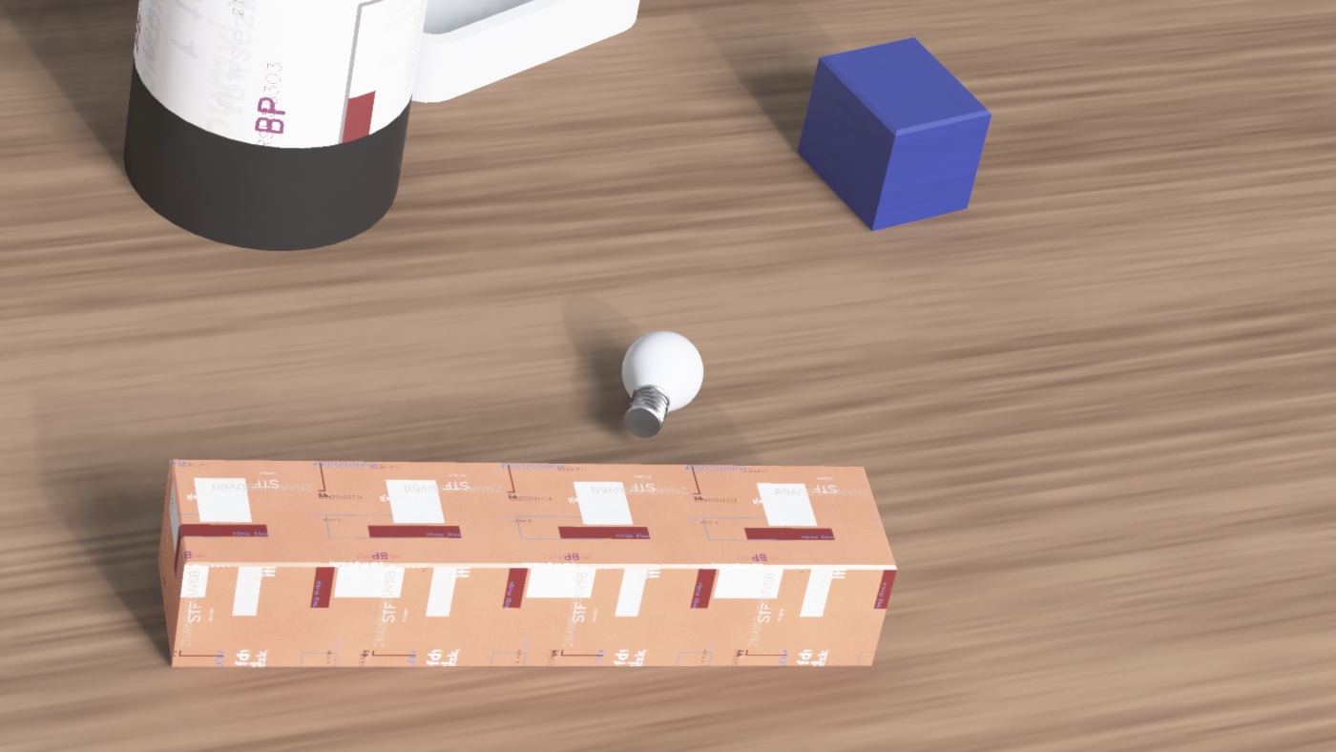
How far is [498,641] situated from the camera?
115.4 centimetres

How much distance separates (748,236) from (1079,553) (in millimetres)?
170

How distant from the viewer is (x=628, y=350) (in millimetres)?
1257

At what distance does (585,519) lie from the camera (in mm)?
1157

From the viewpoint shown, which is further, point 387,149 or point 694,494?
point 387,149

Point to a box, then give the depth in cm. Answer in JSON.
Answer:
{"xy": [520, 565], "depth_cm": 113.8}

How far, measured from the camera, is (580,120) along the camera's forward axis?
1377mm

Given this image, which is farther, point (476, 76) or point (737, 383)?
point (476, 76)

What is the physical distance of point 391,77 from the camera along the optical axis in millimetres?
1275

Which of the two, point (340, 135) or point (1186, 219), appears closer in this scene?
point (340, 135)

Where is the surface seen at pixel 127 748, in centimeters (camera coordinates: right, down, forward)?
(-14.5, 10.0, 111.2)

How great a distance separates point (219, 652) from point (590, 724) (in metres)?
0.104

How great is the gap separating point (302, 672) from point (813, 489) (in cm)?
15.6

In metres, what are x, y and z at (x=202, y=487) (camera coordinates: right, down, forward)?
(-0.128, 0.031, 1.141)

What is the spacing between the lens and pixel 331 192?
4.221 ft

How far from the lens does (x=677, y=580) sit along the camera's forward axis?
3.779ft

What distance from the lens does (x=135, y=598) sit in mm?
1159

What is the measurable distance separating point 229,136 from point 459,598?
199 mm
